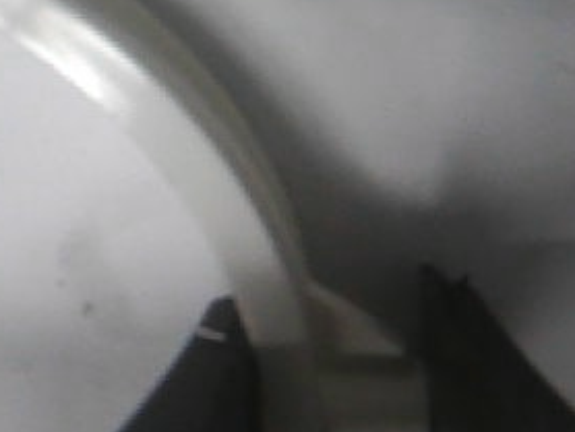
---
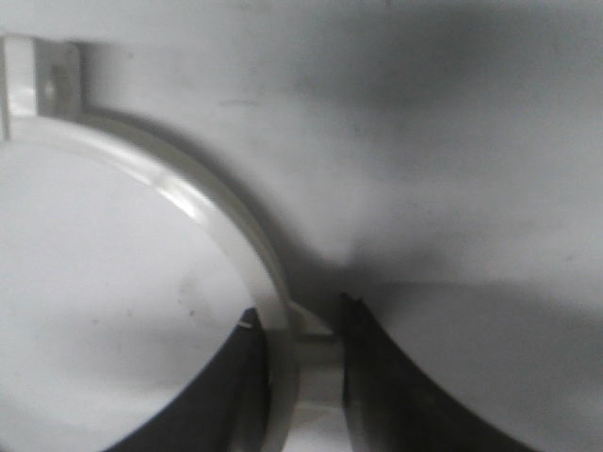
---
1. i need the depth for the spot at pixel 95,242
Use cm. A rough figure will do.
12 centimeters
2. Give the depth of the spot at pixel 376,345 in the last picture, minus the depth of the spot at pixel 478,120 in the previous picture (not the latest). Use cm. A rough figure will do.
-3 centimeters
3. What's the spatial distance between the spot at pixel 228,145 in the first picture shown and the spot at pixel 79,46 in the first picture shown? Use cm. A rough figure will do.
2 centimeters
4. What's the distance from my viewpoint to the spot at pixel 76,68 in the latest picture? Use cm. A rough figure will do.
11 centimeters
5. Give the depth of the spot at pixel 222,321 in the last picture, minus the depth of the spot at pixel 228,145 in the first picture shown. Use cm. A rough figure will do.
2 centimeters
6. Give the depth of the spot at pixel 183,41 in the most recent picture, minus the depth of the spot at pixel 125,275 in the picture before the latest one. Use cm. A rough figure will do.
-2 centimeters
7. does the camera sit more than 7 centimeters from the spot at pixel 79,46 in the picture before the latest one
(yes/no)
Yes
